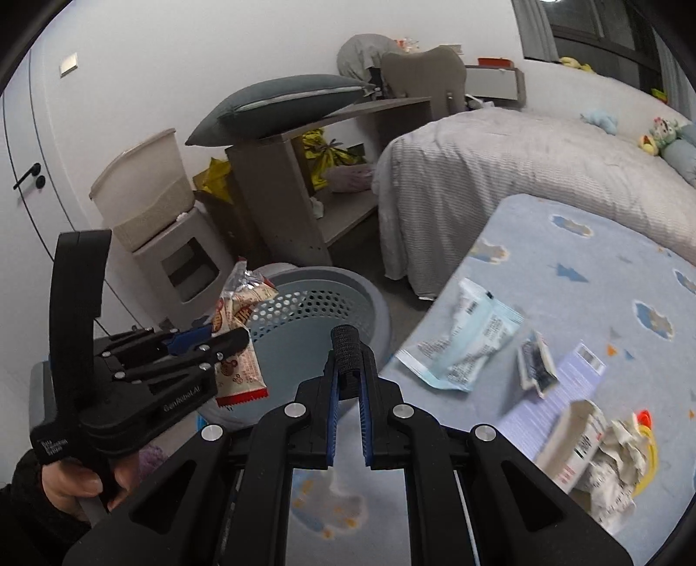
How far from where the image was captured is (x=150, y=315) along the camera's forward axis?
989 mm

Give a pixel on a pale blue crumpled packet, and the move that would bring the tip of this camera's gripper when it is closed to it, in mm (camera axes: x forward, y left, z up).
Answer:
[466,344], offset (76, -97, -7)

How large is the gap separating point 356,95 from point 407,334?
70.2 centimetres

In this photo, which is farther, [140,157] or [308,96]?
[140,157]

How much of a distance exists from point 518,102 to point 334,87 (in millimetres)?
1308

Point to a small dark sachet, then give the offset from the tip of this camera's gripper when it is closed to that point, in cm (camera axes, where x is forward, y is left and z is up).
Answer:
(537, 362), offset (3.5, -14.6, -1.8)

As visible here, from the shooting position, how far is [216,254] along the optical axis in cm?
83.3

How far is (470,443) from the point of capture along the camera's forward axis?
0.061 m

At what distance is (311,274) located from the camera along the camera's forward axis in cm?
40.2

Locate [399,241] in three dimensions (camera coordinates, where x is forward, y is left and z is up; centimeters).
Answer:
(76.6, -15.0, 14.7)

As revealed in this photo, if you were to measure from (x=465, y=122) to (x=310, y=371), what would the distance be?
0.882 m

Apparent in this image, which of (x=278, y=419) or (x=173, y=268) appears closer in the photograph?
(x=278, y=419)

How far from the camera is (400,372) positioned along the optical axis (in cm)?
23.5

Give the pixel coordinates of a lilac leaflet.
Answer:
[561, 383]

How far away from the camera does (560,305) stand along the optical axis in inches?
9.36

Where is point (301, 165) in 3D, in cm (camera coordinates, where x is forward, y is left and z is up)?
(102.2, 19.6, 52.8)

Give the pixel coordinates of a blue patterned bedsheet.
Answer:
[587,270]

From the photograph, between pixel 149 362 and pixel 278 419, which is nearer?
pixel 278 419

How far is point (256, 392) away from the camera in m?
0.191

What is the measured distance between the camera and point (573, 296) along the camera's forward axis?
0.785 ft

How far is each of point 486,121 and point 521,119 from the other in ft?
0.984
